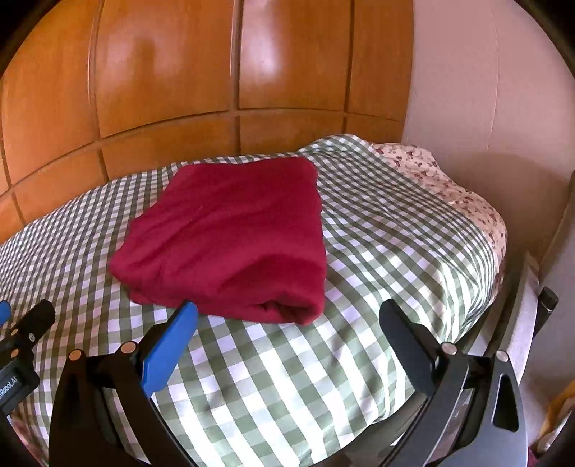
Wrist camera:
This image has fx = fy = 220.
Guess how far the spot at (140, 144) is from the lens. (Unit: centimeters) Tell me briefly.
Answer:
Around 47.1cm.
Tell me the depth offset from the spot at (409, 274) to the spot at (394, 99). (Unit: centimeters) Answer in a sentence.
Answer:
It's 46.3cm farther away.
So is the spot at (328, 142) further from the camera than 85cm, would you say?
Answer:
no
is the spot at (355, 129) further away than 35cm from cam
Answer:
yes
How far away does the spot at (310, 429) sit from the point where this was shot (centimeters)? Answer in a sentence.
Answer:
It's about 13.9cm away.
